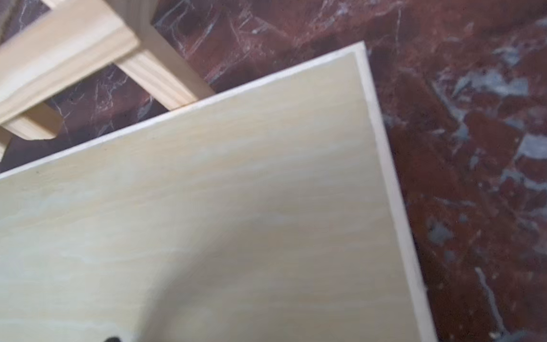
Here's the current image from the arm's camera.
Between the surface at (52, 276) and the surface at (191, 280), the object deeper in the scene is the surface at (52, 276).
Measured from the camera, the surface at (322, 176) is 9.5cm away.
In this image, the depth of the surface at (543, 17) is roughly 11.1cm.
The range from the camera to the surface at (289, 86) is 10.6cm.
The range from the camera to the surface at (239, 211) is 10.2cm.
The camera is separated from the surface at (458, 155) by 11.7cm.
The straight-line distance between the surface at (239, 211) and the surface at (289, 86) is 4.1cm.
